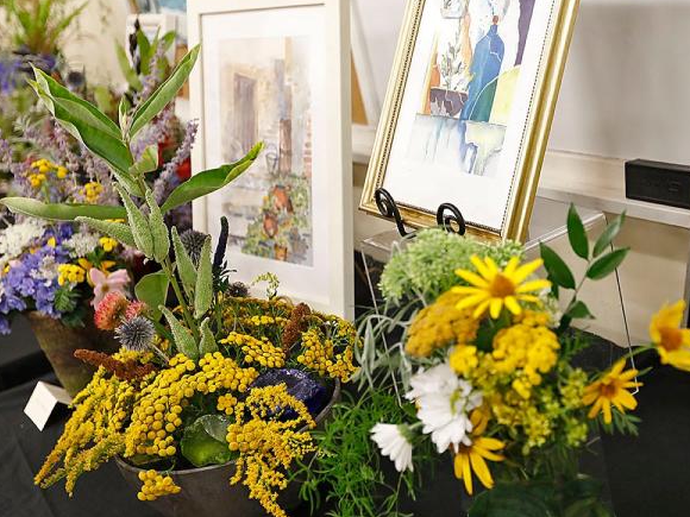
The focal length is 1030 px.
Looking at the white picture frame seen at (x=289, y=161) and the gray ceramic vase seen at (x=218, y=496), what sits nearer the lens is the gray ceramic vase.
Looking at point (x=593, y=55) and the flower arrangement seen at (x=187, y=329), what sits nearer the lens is the flower arrangement seen at (x=187, y=329).
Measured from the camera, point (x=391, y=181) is 1.44 meters away.
